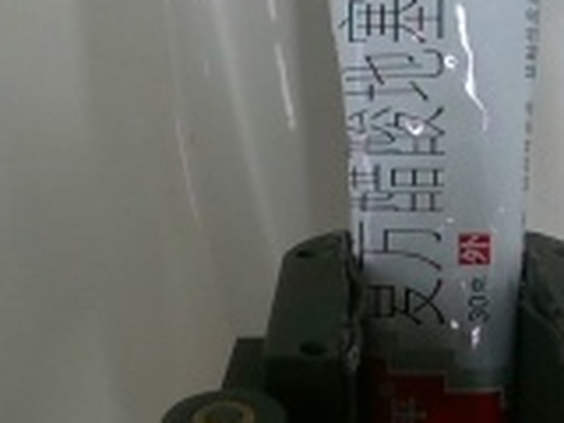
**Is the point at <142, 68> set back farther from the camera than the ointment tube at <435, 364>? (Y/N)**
Y

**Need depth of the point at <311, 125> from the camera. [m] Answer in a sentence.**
The z-distance from the camera to the point at <311, 125> is 0.155 m.

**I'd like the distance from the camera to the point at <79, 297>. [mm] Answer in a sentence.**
Seen from the camera, the point at <79, 297> lies at a depth of 174 mm.

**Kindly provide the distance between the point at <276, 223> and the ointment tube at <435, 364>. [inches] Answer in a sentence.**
The vector from the point at <276, 223> to the ointment tube at <435, 364> has a length of 3.1 in.

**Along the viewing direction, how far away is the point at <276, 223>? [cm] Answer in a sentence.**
Seen from the camera, the point at <276, 223> lies at a depth of 16.1 cm.

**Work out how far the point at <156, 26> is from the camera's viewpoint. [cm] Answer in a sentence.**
From the lens, the point at <156, 26> is about 15.5 cm away.

